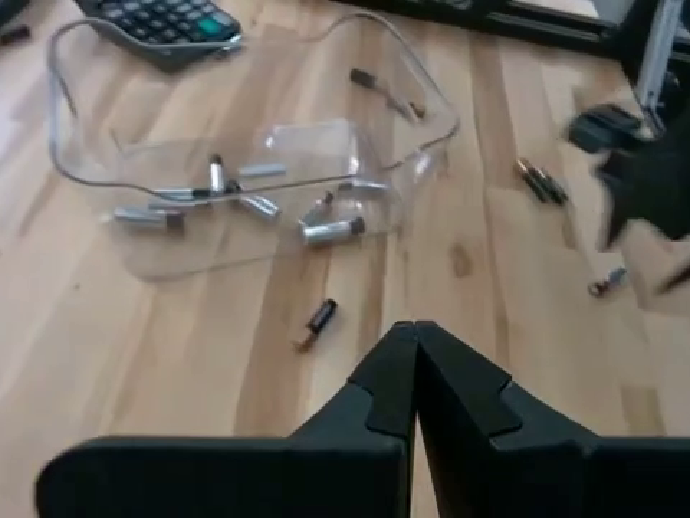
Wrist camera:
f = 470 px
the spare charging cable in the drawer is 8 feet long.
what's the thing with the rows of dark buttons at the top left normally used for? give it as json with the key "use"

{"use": "doing calculations"}

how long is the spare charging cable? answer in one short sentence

the spare charging cable is 8 feet long.

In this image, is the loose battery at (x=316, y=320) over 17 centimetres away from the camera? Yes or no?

Yes

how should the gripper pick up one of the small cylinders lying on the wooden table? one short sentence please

close the jaws gently across its narrow sides so it doesn't roll away.

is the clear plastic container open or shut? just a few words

open at the top

